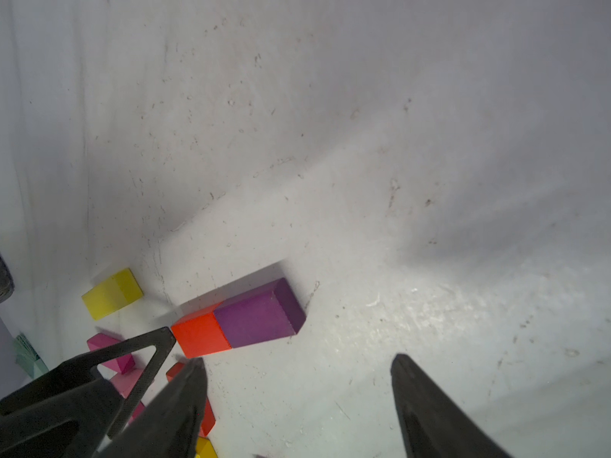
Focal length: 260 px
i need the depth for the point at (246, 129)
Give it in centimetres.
13.6 cm

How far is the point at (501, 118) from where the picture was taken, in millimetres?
93 mm

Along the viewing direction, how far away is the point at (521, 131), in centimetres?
9.2 cm

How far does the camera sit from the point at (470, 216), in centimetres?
10.6 cm

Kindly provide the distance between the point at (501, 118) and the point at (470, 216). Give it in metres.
0.034 m

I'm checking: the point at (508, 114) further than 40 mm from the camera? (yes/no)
yes

